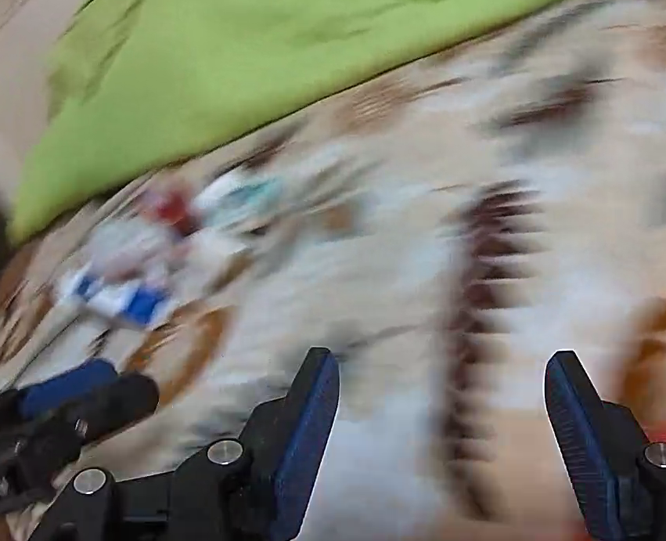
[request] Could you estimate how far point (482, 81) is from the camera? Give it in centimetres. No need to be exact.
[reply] 47 centimetres
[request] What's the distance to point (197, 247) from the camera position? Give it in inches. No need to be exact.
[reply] 16 inches
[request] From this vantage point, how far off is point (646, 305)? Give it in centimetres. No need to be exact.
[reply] 21 centimetres
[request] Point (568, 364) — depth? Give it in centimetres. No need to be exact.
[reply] 10 centimetres
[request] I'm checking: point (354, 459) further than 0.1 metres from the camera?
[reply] yes
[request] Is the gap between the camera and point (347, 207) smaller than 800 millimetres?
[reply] yes
